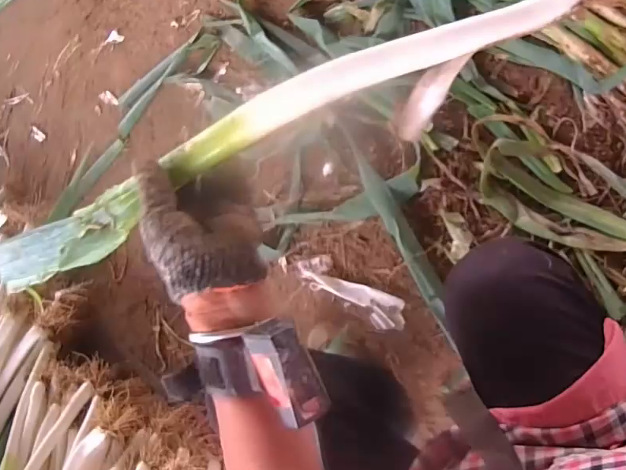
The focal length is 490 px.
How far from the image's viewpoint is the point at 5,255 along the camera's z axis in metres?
0.422

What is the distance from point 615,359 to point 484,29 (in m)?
0.285

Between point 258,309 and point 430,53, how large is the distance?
0.202 m

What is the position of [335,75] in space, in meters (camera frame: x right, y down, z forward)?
(0.013, -0.104, 0.306)

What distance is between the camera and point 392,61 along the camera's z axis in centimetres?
29.7

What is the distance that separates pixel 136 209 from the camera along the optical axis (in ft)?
1.132

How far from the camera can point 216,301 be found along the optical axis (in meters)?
0.312

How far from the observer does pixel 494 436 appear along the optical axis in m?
0.366

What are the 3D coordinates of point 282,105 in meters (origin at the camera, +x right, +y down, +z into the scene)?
(-0.021, -0.085, 0.314)

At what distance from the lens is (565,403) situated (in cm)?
33.2

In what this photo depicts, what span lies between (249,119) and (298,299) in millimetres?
525

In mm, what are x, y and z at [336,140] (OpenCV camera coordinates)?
(40, -165, 839)

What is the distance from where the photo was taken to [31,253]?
1.291ft

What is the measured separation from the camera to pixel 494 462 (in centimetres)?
33.5

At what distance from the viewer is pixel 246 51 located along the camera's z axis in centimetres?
94.4

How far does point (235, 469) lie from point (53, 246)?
233mm
